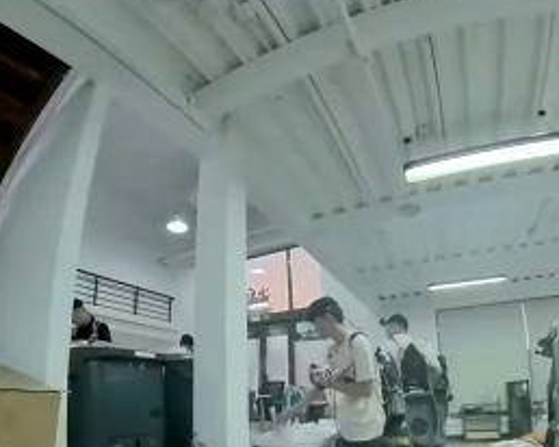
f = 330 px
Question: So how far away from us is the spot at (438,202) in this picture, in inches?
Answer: About 123.3 in from the camera.

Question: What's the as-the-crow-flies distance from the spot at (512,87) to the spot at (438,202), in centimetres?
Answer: I get 131.1 cm.

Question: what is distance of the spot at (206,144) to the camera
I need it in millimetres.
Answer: 2219 mm, roughly.

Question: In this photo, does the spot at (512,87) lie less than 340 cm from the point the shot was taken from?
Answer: yes

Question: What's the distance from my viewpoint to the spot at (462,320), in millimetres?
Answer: About 4884 mm.

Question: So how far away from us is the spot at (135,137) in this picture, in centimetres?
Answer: Close to 313.5 cm.

